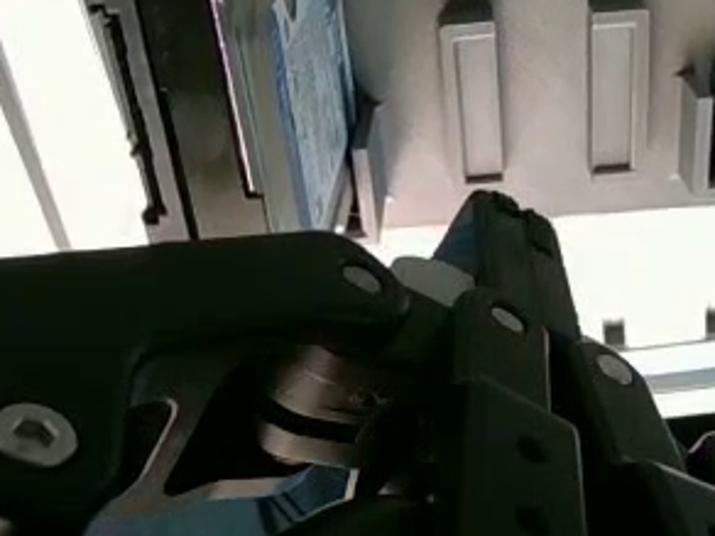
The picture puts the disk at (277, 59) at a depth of 20 centimetres.
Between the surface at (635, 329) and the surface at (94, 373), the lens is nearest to the surface at (94, 373).
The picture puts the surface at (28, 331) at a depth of 9 centimetres.
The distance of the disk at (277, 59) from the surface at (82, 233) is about 19 centimetres.
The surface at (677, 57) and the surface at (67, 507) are 28 centimetres apart.
